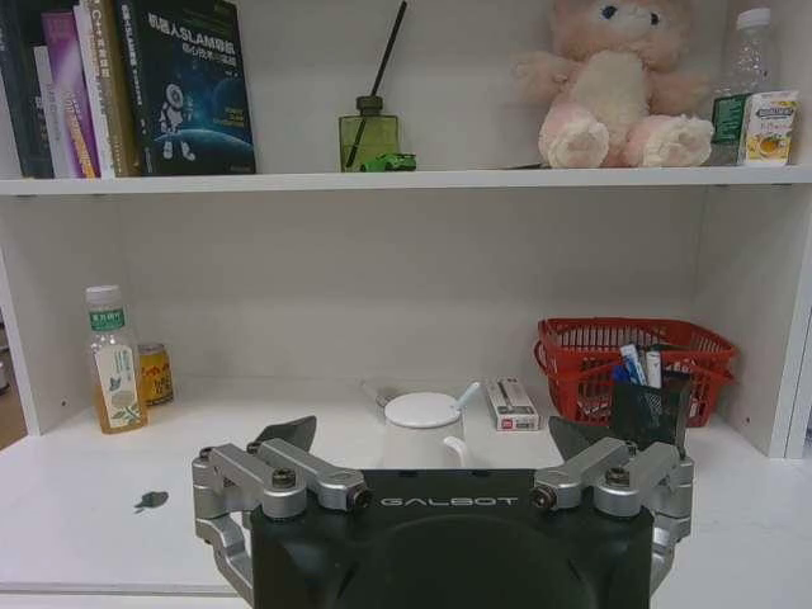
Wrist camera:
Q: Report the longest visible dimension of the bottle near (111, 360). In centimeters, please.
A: 20cm
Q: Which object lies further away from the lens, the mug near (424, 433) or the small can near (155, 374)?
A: the small can
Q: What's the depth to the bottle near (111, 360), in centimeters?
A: 67cm
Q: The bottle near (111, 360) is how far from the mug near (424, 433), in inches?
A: 18in
